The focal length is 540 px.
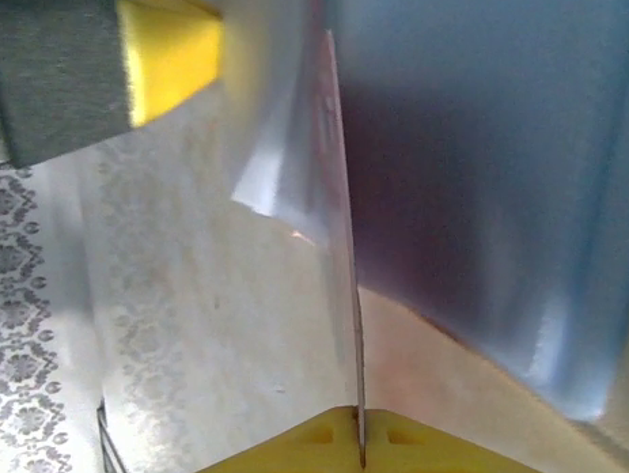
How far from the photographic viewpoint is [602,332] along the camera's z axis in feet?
0.218

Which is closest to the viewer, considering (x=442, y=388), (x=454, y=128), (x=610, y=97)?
(x=610, y=97)

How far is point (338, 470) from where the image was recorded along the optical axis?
6.9cm

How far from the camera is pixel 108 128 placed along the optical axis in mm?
152

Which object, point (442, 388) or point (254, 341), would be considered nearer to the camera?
point (442, 388)

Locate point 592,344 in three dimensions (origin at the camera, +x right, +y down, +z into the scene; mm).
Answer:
(37, 14, 68)

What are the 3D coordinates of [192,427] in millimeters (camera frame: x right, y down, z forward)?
(-63, 99, 281)

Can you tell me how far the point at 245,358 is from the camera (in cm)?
20.1

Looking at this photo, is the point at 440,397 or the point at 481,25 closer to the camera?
the point at 481,25

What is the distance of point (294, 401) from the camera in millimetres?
168

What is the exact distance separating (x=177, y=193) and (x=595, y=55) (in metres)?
0.213

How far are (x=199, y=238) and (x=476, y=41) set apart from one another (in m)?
0.174

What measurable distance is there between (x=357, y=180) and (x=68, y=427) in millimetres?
626

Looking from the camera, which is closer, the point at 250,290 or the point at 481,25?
the point at 481,25

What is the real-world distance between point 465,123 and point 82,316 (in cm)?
62.0

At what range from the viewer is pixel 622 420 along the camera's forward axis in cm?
6.8

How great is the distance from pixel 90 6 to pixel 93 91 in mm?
22

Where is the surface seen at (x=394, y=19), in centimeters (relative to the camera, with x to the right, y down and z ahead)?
(1.4, -3.7, 9.1)

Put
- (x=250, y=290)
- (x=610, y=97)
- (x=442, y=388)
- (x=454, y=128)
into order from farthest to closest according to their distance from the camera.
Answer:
(x=250, y=290) → (x=442, y=388) → (x=454, y=128) → (x=610, y=97)

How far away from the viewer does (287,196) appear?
0.136 m

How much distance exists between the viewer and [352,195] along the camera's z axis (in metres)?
0.111

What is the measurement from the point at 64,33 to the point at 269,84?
0.051 m

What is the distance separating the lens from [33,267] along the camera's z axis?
0.596m
